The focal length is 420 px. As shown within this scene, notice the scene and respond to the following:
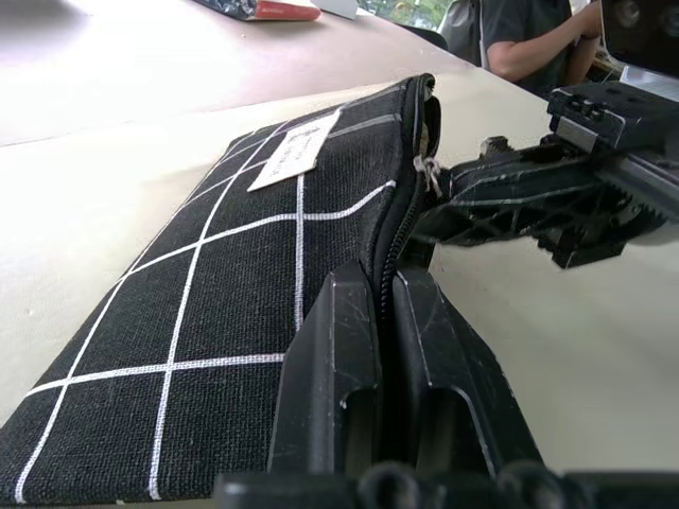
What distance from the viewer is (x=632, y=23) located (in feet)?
0.43

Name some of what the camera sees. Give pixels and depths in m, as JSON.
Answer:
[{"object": "grid pouch", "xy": [244, 318], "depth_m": 0.107}, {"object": "small white label", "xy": [293, 150], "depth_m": 0.164}]

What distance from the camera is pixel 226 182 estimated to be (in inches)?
6.59

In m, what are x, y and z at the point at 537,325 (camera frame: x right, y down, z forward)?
(0.110, 0.039, 0.232)

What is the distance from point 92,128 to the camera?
0.22m

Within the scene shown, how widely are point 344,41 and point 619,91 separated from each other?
418 mm

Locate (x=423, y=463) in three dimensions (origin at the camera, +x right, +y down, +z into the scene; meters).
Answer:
(0.013, 0.031, 0.063)

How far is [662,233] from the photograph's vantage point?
0.15 meters

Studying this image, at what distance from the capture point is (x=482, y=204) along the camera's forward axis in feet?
0.45

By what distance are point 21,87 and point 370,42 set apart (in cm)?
42.3

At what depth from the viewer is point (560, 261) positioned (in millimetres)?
162

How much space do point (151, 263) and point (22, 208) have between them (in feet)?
0.25

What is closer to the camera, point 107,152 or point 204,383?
point 204,383

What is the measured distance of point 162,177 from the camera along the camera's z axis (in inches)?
8.37

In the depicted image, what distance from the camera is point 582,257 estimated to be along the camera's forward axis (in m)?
0.16

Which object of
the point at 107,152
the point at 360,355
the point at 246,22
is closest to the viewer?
the point at 360,355

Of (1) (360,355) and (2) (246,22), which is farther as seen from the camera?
(2) (246,22)

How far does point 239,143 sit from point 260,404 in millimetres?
160
